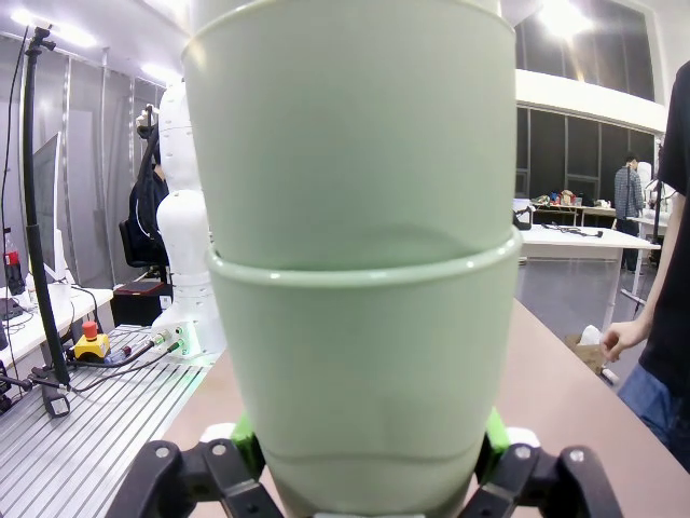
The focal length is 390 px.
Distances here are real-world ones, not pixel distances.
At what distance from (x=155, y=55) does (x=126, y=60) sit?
0.369 m

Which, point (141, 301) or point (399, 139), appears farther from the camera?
point (141, 301)

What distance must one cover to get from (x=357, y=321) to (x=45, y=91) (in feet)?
13.818

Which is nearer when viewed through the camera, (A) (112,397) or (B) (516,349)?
(B) (516,349)

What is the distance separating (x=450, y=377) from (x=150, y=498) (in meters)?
0.076

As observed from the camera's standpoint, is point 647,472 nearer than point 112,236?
Yes

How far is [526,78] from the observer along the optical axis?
5.115 metres

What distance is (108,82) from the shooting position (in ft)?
11.474

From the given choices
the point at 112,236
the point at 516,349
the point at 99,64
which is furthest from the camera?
the point at 112,236

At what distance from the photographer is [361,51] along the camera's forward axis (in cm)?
5.5

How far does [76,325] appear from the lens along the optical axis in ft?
2.949

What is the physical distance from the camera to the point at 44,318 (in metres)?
0.494

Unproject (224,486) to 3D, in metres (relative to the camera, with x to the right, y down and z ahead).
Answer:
(-0.031, 0.055, 0.084)

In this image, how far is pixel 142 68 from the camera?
3.801 meters

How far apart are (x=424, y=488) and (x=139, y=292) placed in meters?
2.508

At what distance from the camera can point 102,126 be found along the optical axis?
11.707 feet

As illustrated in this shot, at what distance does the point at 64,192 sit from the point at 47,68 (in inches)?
51.31

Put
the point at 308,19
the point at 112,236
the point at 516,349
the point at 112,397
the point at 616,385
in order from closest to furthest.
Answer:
the point at 308,19
the point at 516,349
the point at 112,397
the point at 616,385
the point at 112,236

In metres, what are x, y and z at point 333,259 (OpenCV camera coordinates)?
(-0.002, -0.002, 0.067)

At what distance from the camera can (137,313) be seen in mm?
2218

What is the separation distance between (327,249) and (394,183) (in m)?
0.016

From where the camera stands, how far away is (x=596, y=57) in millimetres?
4342

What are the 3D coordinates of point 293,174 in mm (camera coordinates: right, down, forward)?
(-9, -16, 64)
